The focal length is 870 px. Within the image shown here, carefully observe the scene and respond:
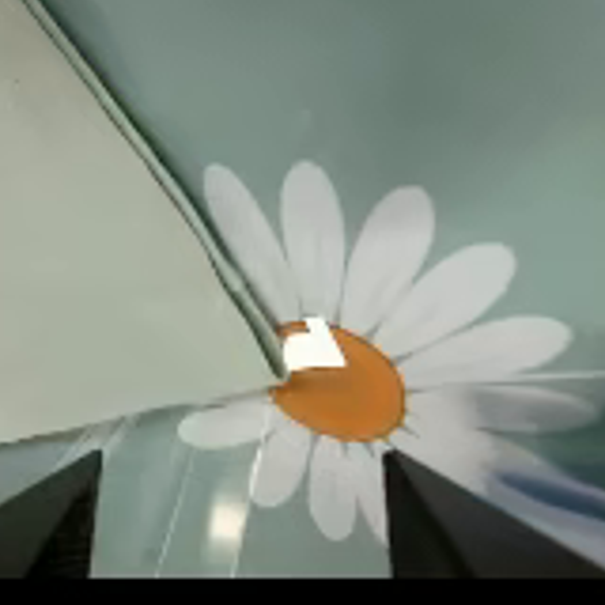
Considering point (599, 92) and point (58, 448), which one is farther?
point (58, 448)

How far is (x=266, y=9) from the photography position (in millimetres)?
161

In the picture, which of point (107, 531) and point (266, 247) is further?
point (107, 531)

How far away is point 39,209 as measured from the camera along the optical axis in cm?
21.4

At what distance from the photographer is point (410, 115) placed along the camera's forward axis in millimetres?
162

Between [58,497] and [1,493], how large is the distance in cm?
16.4

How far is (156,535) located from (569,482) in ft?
0.451

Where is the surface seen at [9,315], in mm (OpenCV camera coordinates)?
(-84, 4, 243)

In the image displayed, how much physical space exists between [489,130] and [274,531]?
14.6 centimetres

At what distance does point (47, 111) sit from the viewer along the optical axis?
0.195 metres

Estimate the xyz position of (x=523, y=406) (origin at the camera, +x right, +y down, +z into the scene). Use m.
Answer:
(0.047, 0.022, 0.191)

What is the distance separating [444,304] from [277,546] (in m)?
0.113

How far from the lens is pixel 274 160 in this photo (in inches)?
7.05

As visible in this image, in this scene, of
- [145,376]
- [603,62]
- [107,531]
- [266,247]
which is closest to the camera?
[603,62]

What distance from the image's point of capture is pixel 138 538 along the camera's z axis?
28.4 cm

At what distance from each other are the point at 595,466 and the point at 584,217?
61 millimetres

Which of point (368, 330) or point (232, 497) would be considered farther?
point (232, 497)

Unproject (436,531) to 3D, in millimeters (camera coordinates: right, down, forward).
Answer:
(25, 43, 163)

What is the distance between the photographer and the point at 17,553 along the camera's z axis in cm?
13.5

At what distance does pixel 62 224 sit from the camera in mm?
214

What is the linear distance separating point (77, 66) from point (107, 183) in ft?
0.094

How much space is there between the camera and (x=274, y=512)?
0.826ft

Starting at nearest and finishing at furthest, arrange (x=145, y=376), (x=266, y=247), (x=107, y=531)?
1. (x=266, y=247)
2. (x=145, y=376)
3. (x=107, y=531)
